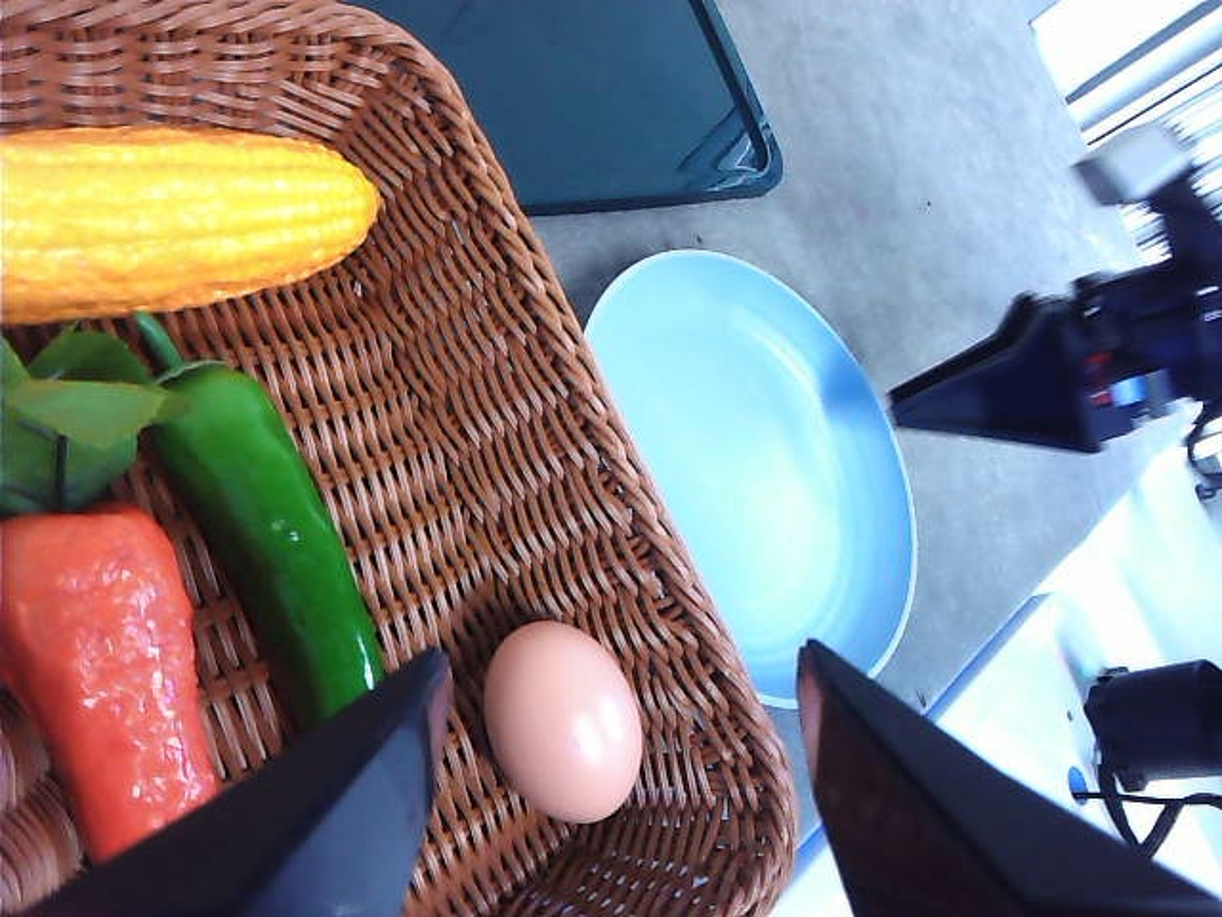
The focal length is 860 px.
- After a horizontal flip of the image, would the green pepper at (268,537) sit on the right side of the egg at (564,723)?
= yes
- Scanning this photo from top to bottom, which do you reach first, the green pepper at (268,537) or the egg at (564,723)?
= the green pepper
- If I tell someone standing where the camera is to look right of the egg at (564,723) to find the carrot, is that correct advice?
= no
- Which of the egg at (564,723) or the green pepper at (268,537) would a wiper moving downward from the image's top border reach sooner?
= the green pepper
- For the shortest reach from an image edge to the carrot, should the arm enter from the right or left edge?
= left
